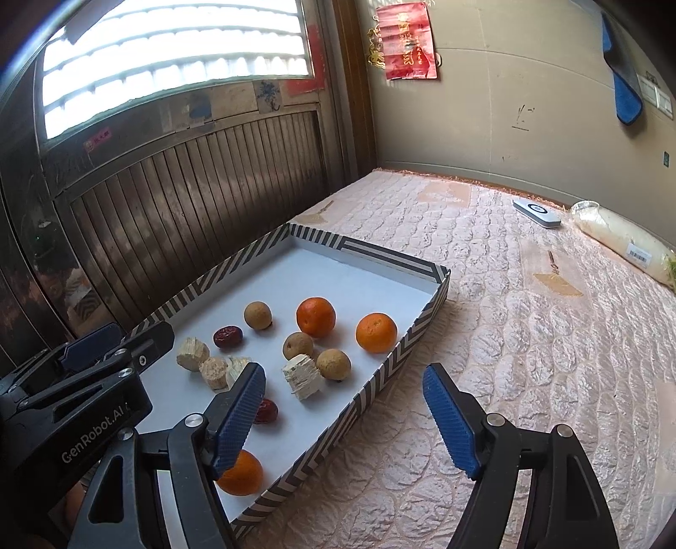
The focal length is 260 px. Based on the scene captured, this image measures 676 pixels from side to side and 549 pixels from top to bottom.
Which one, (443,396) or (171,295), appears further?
(171,295)

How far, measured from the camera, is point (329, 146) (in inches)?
25.06

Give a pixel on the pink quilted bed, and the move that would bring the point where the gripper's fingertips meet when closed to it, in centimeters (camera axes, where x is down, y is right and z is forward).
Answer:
[528,338], offset (-0.1, 17.2, 6.2)

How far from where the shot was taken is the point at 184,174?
0.344m

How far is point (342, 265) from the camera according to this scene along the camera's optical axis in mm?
305

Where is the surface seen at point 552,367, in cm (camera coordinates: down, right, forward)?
(5.8, 18.5, 16.5)

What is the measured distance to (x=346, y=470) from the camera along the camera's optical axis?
0.140 metres

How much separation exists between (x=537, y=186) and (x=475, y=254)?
55.4 cm

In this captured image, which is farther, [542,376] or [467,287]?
[467,287]

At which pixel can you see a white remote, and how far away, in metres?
(537, 213), 0.346 metres

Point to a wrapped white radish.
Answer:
[621,241]

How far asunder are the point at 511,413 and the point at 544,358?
0.068m

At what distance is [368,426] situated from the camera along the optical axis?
0.163m

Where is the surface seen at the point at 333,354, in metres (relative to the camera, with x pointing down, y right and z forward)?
(0.039, -0.004, 0.183)

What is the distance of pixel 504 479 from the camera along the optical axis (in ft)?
0.148

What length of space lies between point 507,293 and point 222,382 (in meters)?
0.292

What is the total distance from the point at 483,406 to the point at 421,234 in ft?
0.826

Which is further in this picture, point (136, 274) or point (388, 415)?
point (136, 274)

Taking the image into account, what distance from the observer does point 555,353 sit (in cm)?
17.3

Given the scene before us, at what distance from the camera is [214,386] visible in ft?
0.624
